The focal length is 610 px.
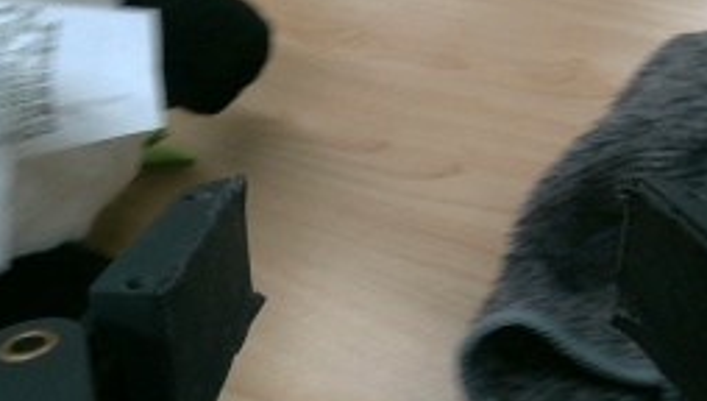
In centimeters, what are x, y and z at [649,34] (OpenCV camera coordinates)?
(13.4, -7.5, 26.4)

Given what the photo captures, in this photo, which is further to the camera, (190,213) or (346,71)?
(346,71)

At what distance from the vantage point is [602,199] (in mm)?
133

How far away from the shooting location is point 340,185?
0.242 metres

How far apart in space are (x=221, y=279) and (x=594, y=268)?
0.093m

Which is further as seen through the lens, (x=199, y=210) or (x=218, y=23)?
(x=218, y=23)

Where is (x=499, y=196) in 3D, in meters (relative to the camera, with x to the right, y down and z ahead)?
(0.055, -0.002, 0.225)

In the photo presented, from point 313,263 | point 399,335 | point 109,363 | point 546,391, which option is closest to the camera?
point 109,363

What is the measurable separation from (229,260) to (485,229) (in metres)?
0.143

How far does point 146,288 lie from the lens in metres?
0.070

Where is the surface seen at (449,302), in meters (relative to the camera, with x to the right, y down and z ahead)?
(0.032, 0.034, 0.202)

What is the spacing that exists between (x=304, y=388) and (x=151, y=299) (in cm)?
13.4

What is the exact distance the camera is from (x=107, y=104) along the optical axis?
16.3cm

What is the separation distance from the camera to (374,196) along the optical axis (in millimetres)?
235

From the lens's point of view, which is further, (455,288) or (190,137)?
(190,137)

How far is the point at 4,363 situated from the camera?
0.066m

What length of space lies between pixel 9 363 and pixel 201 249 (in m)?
0.025

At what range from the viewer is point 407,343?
19.6 centimetres

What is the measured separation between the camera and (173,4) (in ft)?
0.692

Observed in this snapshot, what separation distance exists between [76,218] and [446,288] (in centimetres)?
12.0

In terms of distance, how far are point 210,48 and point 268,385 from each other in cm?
11.9

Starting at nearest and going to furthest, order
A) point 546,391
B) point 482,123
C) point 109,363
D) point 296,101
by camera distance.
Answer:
point 109,363 < point 546,391 < point 482,123 < point 296,101

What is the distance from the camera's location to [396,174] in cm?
24.1
